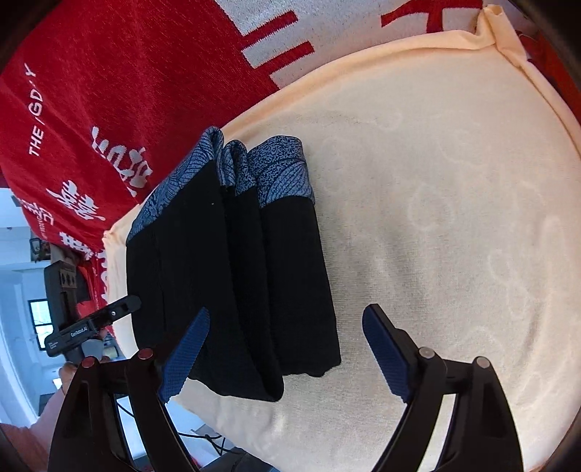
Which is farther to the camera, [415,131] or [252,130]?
[252,130]

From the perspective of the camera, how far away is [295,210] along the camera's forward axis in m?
0.145

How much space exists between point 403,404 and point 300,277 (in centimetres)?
12.0

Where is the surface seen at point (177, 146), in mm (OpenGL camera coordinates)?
(-143, 133, -247)

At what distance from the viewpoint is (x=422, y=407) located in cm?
4.3

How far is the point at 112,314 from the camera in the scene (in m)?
0.198

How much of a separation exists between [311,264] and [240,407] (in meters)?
0.199

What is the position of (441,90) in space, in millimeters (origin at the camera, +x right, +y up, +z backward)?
(121, 122, -108)

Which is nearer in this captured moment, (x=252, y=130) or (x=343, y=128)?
(x=343, y=128)

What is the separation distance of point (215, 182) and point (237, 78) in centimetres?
11.9

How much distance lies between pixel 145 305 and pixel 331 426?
23.6 centimetres

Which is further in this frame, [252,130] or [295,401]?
[252,130]

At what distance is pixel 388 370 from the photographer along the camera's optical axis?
0.075 meters

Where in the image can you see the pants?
(232, 272)

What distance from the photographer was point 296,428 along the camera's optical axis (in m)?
0.159

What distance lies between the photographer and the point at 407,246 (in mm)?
126

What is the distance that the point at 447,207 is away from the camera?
0.112 meters

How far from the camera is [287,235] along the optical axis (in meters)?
0.144
